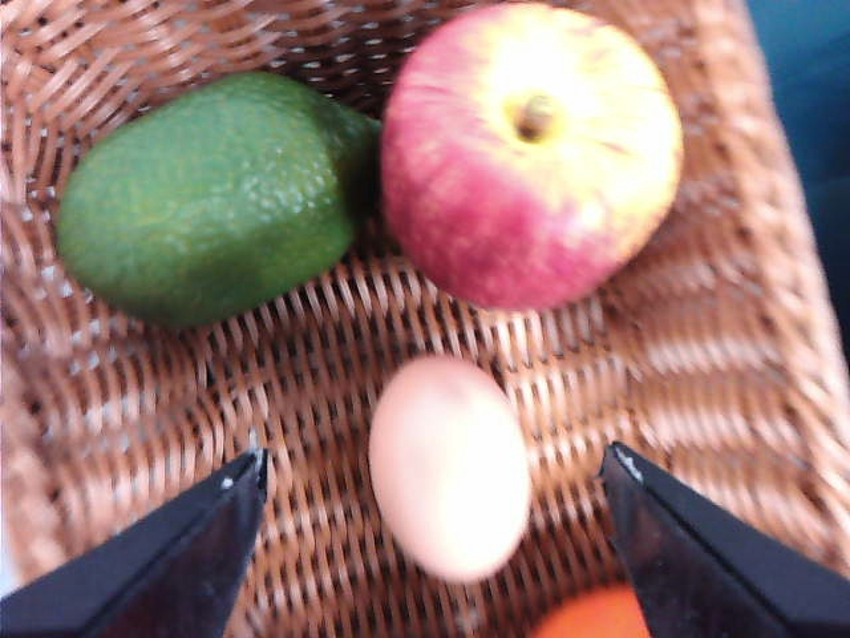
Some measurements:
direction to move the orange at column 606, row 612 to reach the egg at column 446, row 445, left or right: left
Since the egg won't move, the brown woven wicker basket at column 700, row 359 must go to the left in the image to meet it.
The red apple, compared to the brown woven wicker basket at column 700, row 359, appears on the left side in the image.
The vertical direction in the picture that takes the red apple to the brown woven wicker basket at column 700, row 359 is down.
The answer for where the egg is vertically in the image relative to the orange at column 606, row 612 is up.
